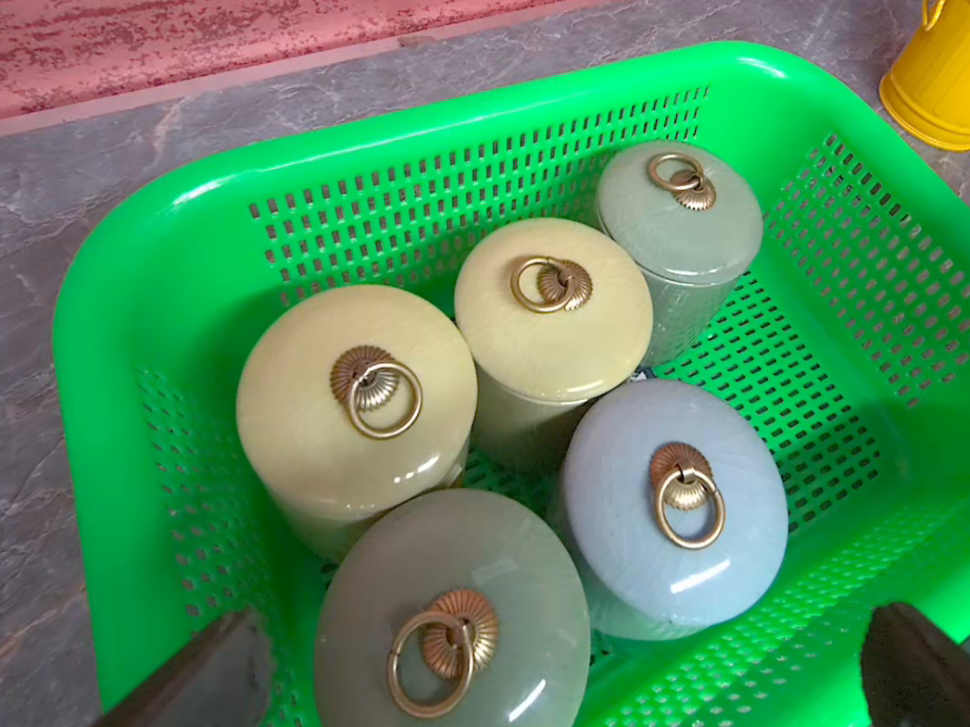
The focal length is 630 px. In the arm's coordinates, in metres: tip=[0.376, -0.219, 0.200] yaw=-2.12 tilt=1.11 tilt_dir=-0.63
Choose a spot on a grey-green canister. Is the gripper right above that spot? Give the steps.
Grey-green canister: at (449, 654)
Going straight down, the gripper lands at: (505, 699)
Gap right in the image ~ -0.017 m
Gap up in the image ~ 0.010 m
Image right, in the arm's axes = (cos(yaw), sin(yaw)) = (cos(-2.12), sin(-2.12)) = (-0.522, -0.853)
Image up, in the arm's axes = (-sin(yaw), cos(yaw)) = (0.853, -0.522)
Move = gap right * image right + gap up * image up = -0.017 * (-0.522, -0.853) + 0.010 * (0.853, -0.522) = (0.017, 0.009) m
Target = tip + move = (0.376, -0.219) + (0.017, 0.009) = (0.393, -0.210) m
Length of the move = sqrt(0.017**2 + 0.009**2) = 0.019 m
Lined up (within 0.02 m)? 0.019 < 0.02, so yes
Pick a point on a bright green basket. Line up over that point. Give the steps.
Bright green basket: at (413, 117)
Going straight down, the gripper lands at: (505, 699)
Gap right in the image ~ -0.054 m
Gap up in the image ~ 0.207 m
Image right, in the arm's axes = (cos(yaw), sin(yaw)) = (cos(-2.12), sin(-2.12)) = (-0.522, -0.853)
Image up, in the arm's axes = (-sin(yaw), cos(yaw)) = (0.853, -0.522)
Move = gap right * image right + gap up * image up = -0.054 * (-0.522, -0.853) + 0.207 * (0.853, -0.522) = (0.205, -0.062) m
Target = tip + move = (0.376, -0.219) + (0.205, -0.062) = (0.581, -0.281) m
Length of the move = sqrt(0.205**2 + (-0.062)**2) = 0.214 m
Lined up to begin with (within 0.02 m)? 0.214 >= 0.02, so no
